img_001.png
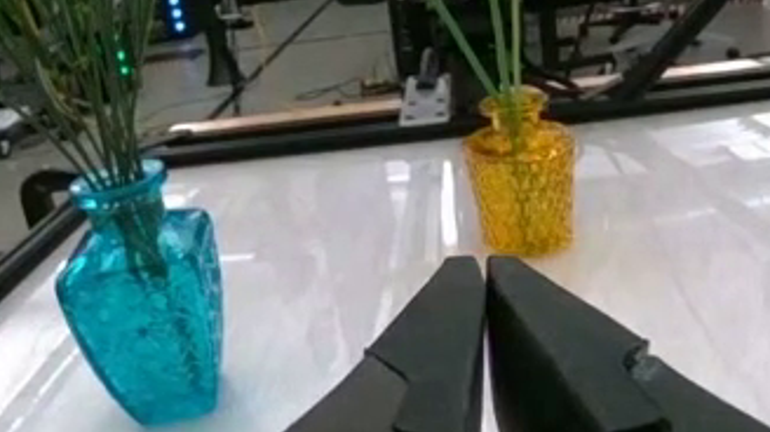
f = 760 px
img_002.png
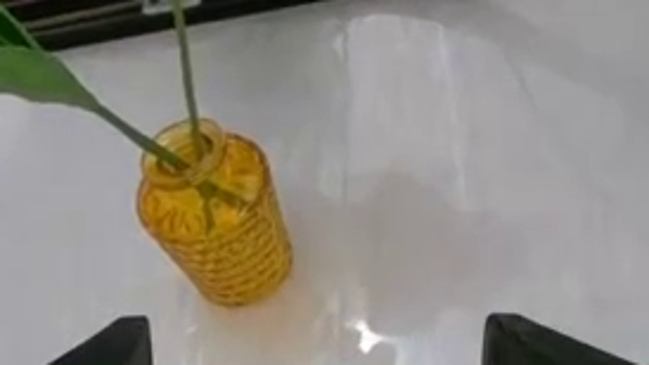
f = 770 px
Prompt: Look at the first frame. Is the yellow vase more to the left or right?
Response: Right

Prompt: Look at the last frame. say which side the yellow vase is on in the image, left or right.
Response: Left

